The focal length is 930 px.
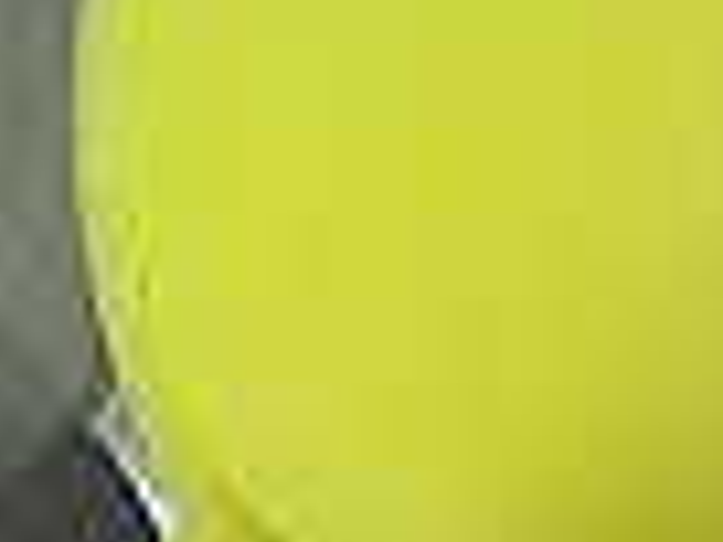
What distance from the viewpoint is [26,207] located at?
310 millimetres

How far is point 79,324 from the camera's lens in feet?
1.13

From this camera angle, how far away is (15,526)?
0.67m

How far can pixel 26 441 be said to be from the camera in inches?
14.33

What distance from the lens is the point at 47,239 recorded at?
12.60 inches

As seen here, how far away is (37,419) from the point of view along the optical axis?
0.36m

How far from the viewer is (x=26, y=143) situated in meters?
0.30

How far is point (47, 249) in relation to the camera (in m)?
0.32
